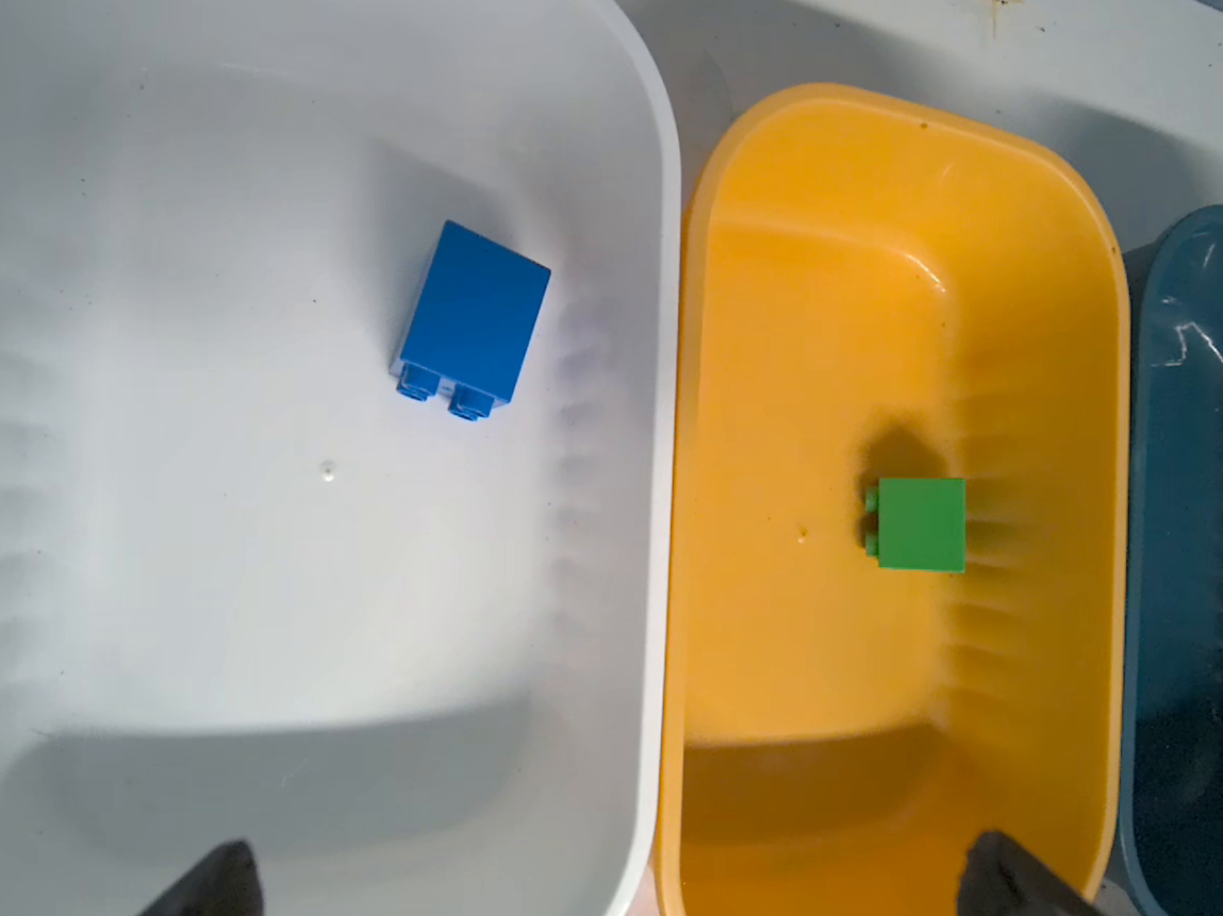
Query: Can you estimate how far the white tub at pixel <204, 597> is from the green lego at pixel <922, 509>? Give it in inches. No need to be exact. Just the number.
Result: 9
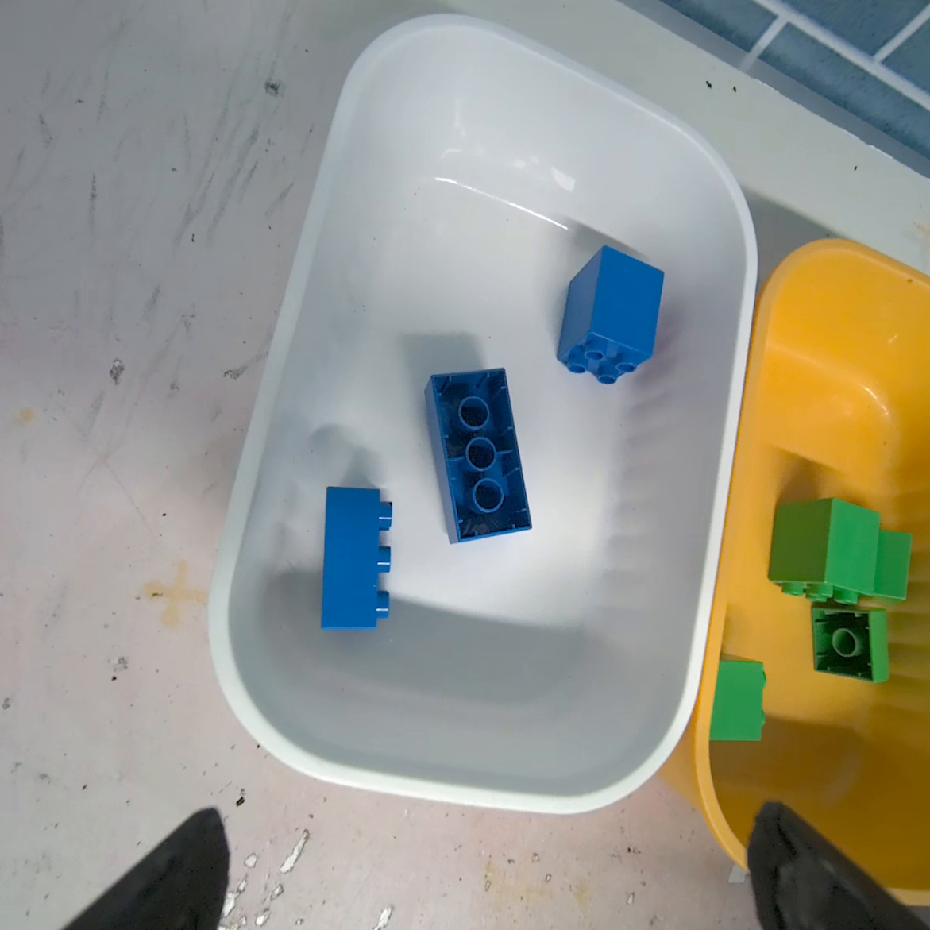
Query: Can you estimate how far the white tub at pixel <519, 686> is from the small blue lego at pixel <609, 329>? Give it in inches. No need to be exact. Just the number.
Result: 6
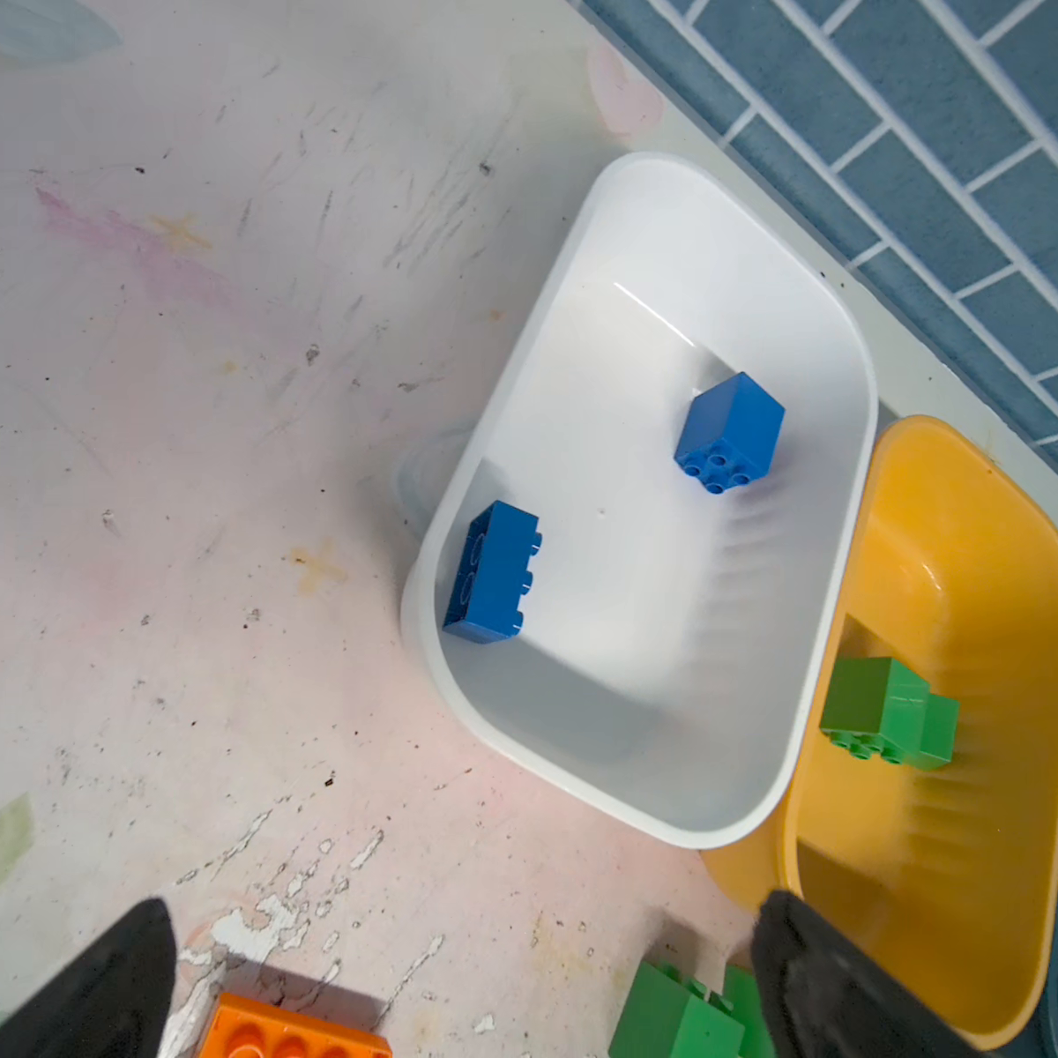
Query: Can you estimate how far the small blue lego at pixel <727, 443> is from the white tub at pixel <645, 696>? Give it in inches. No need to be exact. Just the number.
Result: 5
